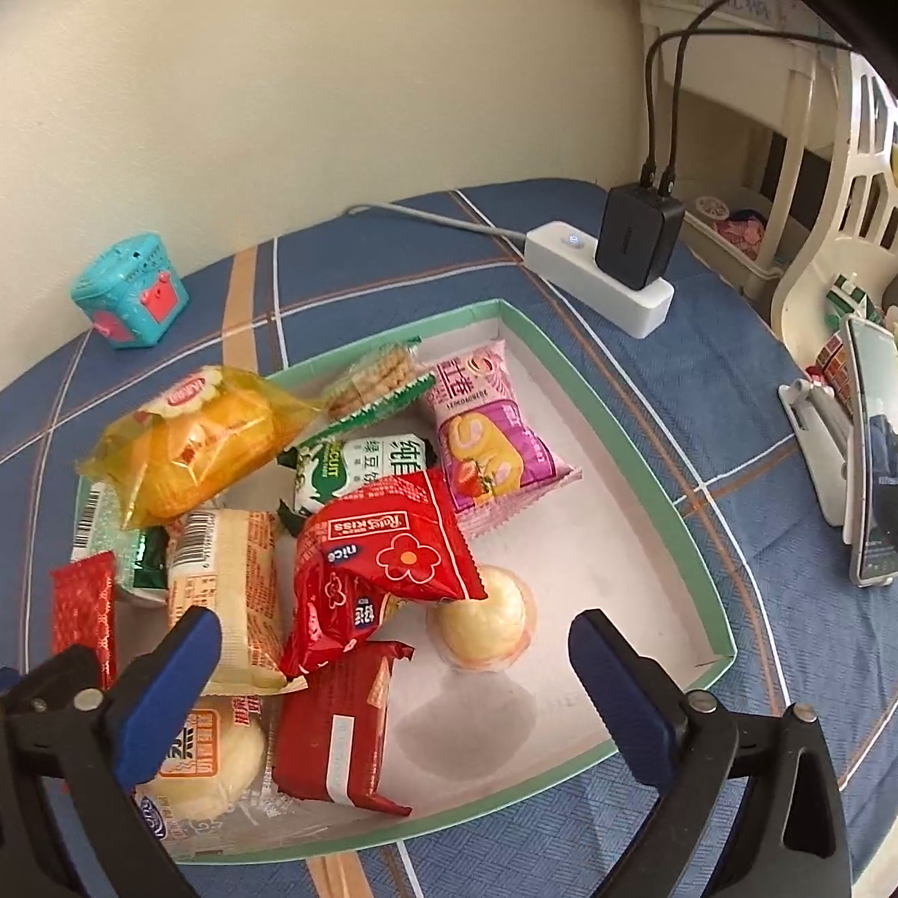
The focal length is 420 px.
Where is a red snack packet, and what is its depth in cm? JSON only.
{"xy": [385, 541], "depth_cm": 14.1}
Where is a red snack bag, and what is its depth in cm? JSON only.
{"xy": [331, 724], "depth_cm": 14.3}
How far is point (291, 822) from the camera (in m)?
0.144
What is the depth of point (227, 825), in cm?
14.4
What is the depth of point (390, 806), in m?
0.131
